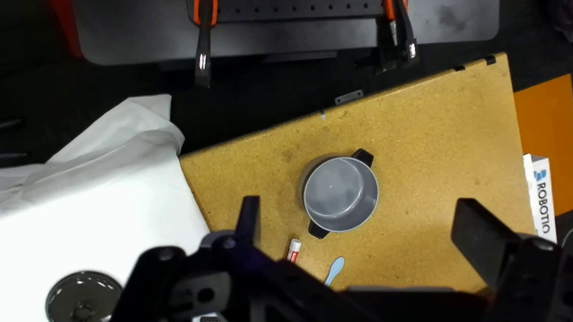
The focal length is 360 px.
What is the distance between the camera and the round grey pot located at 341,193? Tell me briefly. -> That's 61.9cm.
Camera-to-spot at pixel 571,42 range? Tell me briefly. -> The camera is 140.4cm from the spot at pixel 571,42.
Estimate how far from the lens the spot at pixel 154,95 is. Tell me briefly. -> The depth is 126.1cm.
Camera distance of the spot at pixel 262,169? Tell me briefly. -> It's roughly 59.9cm from the lens.
